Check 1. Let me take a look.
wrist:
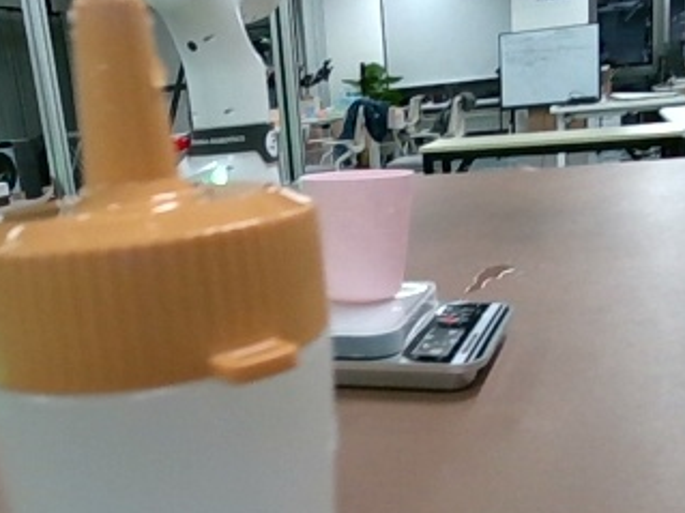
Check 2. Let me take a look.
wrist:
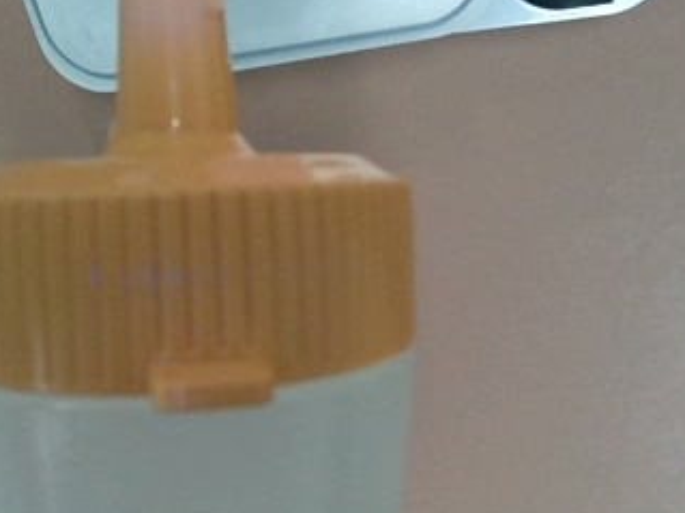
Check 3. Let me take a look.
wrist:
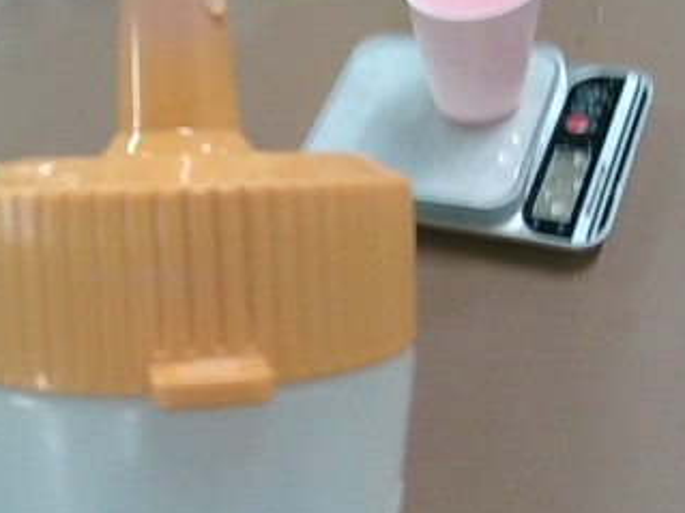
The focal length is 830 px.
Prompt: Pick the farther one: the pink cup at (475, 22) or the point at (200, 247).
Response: the pink cup at (475, 22)

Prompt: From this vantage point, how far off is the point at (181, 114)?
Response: 8.9 centimeters

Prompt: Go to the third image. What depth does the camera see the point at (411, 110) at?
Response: 54.7 centimeters

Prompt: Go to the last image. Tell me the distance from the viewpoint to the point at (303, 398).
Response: 8.1 centimeters

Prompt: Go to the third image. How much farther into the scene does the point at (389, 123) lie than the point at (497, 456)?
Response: 11.9 centimeters

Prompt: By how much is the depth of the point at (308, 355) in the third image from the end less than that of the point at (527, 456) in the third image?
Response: 31.2 centimeters

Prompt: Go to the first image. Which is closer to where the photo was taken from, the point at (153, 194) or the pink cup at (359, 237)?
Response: the point at (153, 194)

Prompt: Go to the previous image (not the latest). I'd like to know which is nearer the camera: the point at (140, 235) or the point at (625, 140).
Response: the point at (140, 235)

